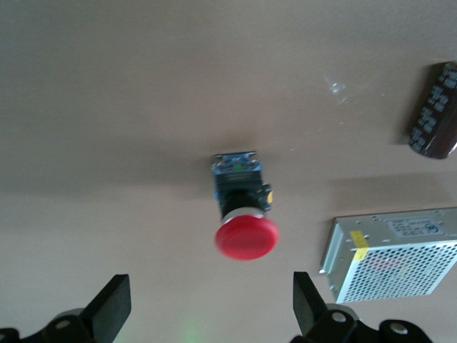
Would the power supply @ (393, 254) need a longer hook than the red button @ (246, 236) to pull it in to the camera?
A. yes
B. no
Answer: A. yes
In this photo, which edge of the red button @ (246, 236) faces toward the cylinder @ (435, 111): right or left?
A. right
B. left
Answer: A. right
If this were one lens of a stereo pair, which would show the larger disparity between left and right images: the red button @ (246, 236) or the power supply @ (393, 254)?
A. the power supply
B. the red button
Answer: B. the red button
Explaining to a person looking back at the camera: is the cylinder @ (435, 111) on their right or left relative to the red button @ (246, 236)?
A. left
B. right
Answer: A. left
